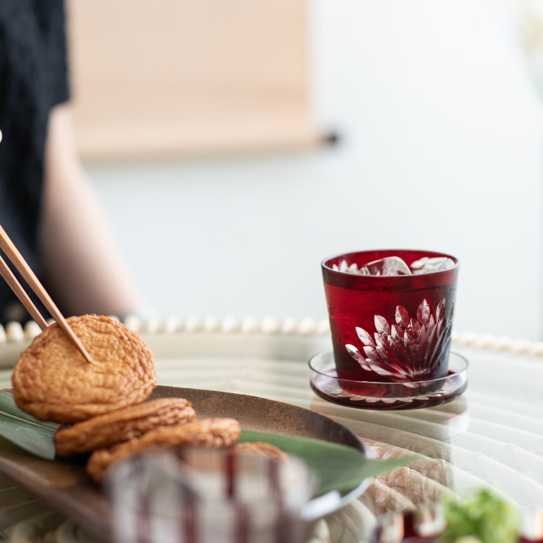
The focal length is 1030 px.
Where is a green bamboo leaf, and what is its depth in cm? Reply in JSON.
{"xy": [329, 459], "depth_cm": 52.4}
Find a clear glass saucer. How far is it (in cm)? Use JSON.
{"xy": [386, 390], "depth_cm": 65.2}
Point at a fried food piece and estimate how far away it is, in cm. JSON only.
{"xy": [167, 440], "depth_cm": 51.7}
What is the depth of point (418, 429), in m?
0.630
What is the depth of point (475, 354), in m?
0.790
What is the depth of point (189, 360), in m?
0.779
